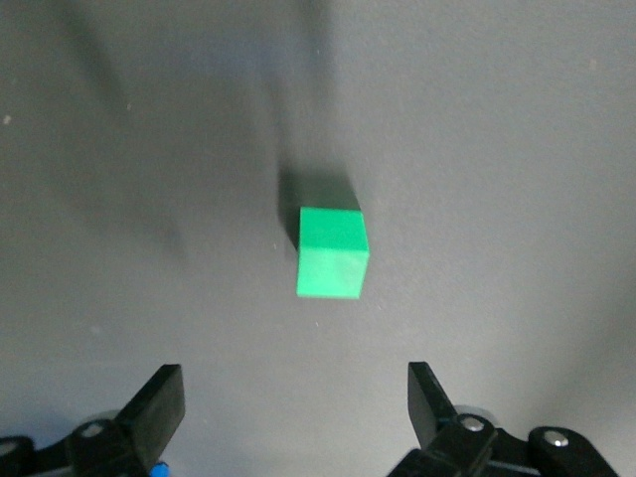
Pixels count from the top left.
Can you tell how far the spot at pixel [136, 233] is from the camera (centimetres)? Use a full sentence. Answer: From where the picture was taken, the spot at pixel [136, 233] is about 22.3 centimetres away.
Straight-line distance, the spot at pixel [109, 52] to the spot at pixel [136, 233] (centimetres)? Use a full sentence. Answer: In the real scene, the spot at pixel [109, 52] and the spot at pixel [136, 233] are separated by 9.9 centimetres, point to point.
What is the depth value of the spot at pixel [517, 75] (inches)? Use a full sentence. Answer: Measured from the camera, the spot at pixel [517, 75] is 6.8 inches away.
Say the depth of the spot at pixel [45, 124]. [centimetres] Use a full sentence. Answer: In camera coordinates, the spot at pixel [45, 124] has a depth of 17.9 centimetres.
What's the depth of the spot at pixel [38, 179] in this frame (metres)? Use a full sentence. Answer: The spot at pixel [38, 179] is at a depth of 0.198 metres.
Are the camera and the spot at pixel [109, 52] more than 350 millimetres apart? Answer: No
